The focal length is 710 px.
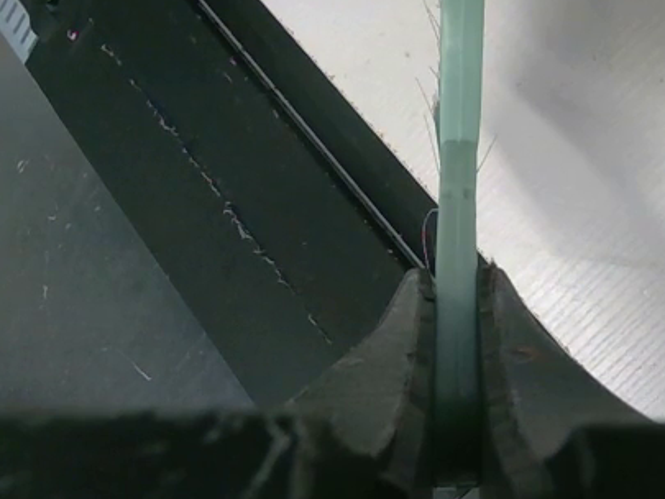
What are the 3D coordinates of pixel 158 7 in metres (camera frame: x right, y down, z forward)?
(-0.106, -0.151, 0.458)

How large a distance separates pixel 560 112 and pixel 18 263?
40.4 cm

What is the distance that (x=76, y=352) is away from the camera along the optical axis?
1.707 feet

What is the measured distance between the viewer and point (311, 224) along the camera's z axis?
1.324 ft

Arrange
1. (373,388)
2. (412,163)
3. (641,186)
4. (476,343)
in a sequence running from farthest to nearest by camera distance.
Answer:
(412,163) > (641,186) > (476,343) > (373,388)

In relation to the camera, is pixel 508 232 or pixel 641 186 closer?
pixel 641 186

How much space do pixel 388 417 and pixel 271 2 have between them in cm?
36.9

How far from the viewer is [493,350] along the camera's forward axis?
0.314 ft

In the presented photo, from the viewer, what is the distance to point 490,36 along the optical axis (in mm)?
333

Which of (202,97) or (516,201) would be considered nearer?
(516,201)

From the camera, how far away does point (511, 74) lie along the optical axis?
32.7cm

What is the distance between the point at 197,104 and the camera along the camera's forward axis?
445 mm

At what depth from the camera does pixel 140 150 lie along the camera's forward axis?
1.550ft

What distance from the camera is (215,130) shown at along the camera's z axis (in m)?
0.44

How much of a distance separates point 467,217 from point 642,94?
0.22 meters

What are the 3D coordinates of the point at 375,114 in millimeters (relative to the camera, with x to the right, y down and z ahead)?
(23, -71, 372)

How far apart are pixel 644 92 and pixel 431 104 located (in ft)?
0.35
